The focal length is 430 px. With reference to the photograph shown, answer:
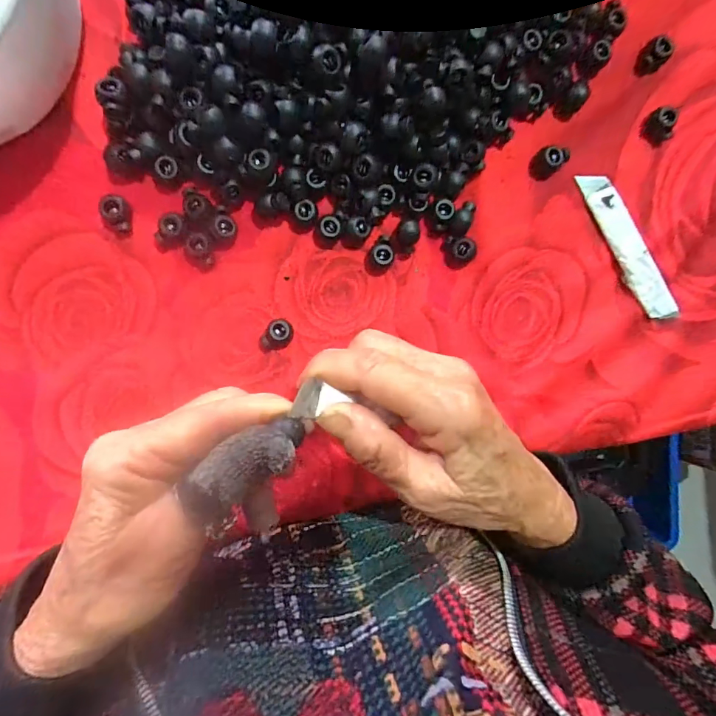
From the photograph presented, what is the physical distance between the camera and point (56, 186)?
0.234 metres

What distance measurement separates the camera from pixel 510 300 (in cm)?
26.3

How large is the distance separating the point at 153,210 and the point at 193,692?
0.231m

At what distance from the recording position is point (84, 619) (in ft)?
0.515

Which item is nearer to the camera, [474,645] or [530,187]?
[474,645]

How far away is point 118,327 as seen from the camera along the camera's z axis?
246 millimetres

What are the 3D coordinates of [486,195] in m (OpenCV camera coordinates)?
(0.078, -0.098, 0.259)

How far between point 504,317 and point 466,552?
136 mm

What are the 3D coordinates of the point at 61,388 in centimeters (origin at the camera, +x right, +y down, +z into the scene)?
(-16.7, 1.7, 24.2)

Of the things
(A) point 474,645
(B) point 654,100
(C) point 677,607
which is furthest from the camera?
(B) point 654,100

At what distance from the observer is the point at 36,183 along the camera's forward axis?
23.2cm

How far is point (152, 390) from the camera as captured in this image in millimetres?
245

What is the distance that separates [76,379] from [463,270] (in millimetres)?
235

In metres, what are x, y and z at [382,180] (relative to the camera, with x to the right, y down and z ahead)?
(0.015, -0.105, 0.252)

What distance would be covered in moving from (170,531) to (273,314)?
13.4 cm

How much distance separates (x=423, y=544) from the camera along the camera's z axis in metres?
0.238

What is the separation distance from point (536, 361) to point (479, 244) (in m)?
0.080

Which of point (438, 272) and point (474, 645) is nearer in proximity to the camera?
point (474, 645)

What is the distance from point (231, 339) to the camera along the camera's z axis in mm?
252

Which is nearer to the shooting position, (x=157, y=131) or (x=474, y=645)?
(x=474, y=645)

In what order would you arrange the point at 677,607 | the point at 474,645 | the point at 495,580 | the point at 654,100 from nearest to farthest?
the point at 474,645 → the point at 495,580 → the point at 677,607 → the point at 654,100

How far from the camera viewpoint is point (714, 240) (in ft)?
0.901

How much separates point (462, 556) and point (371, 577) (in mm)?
49
